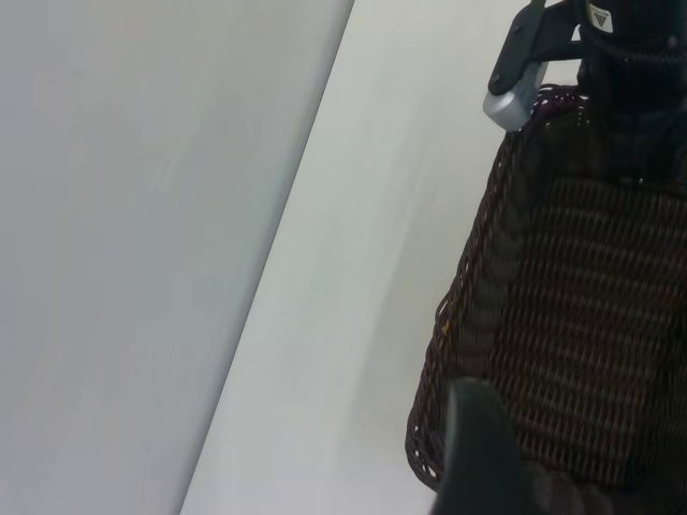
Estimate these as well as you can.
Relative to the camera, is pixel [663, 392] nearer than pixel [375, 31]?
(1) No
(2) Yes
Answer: (2)
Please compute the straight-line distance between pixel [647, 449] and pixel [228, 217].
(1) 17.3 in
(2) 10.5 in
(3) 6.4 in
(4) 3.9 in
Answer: (1)
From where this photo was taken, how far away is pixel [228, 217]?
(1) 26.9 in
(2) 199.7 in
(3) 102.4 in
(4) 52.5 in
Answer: (1)
